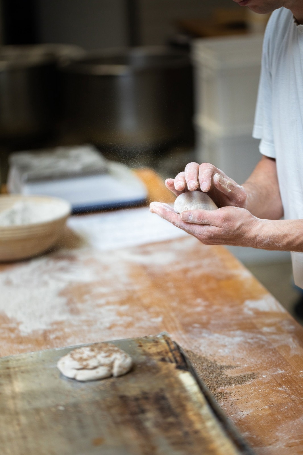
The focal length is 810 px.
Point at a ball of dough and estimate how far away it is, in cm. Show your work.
Position in the image: (95, 362)
Endpoints: (56, 366), (131, 359)
Size in the image = √((131 − 56)² + (366 − 359)²) = 75 px
Actual size ≈ 9.9 cm
Depth = focal length × actual size / size in the image = 810 × 9.9 / 75 = 106.9 cm
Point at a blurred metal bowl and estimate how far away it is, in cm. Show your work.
Position in the image: (129, 97)
Endpoints: (64, 100), (192, 94)
Size in the image = √((192 − 64)² + (100 − 94)²) = 128 px
Actual size ≈ 51.4 cm
Depth = focal length × actual size / size in the image = 810 × 51.4 / 128 = 325.3 cm
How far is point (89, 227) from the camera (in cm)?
173.8
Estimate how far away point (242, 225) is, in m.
1.14
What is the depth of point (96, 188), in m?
1.77
